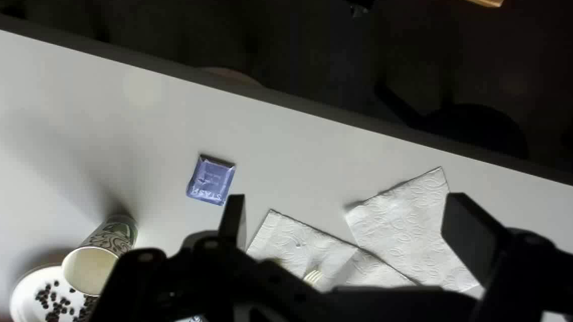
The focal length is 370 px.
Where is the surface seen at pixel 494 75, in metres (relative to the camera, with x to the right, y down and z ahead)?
(0.797, -0.329, 1.439)

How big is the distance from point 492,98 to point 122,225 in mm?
1435

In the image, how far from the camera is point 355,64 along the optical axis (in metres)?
1.398

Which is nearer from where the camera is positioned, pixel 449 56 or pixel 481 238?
pixel 481 238

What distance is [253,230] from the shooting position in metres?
0.643

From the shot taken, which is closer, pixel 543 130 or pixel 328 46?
pixel 328 46

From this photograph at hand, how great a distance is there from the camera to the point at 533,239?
0.385ft

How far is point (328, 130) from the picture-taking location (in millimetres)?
584

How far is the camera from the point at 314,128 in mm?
581

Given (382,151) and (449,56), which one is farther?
(449,56)

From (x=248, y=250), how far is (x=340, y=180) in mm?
207

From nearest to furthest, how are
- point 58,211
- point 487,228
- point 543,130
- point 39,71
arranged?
point 487,228
point 39,71
point 58,211
point 543,130

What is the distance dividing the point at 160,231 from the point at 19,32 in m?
0.359

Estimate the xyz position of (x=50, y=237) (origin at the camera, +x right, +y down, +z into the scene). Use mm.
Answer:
(-404, 131, 619)

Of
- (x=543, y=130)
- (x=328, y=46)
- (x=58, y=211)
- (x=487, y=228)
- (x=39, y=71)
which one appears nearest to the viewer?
(x=487, y=228)

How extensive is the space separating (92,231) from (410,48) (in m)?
1.226

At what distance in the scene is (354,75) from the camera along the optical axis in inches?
55.66

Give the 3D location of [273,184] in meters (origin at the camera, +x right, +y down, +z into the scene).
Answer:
(-0.022, 0.039, 0.612)

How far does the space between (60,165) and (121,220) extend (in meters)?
0.128

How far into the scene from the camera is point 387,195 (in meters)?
0.634

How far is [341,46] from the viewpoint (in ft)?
4.497

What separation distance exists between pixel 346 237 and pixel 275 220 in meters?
0.132

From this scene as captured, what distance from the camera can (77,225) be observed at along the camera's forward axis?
2.016 ft
